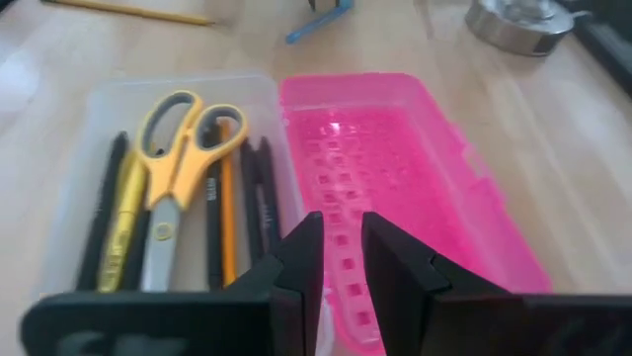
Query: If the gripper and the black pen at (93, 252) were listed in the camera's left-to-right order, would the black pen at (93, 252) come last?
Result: no
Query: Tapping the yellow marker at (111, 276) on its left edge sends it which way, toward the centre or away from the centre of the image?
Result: toward the centre
